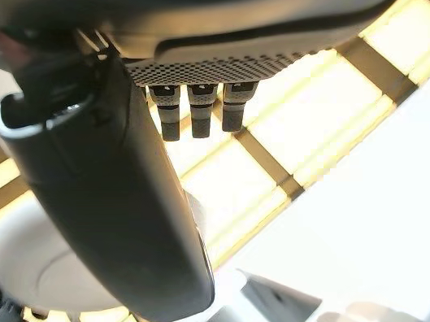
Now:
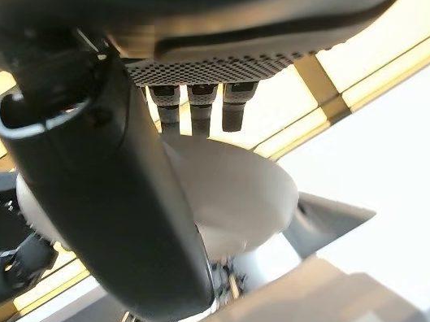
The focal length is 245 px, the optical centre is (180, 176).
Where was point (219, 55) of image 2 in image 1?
on the gripper
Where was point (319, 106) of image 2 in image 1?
[277, 185]
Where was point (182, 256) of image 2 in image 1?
on the gripper
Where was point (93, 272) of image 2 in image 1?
on the gripper
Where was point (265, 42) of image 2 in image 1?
on the gripper
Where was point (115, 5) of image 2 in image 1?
on the gripper
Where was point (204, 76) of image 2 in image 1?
on the gripper
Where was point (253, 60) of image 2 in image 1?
on the gripper
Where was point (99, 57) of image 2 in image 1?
on the gripper
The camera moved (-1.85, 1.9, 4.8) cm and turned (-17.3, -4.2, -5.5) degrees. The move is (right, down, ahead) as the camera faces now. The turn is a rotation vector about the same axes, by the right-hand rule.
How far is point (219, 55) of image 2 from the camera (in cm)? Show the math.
Match in image 1: it moves with the camera, so can't triangulate
Depth ≈ 6.2 cm
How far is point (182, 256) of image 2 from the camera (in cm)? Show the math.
Match in image 1: it moves with the camera, so can't triangulate
Depth ≈ 7.8 cm
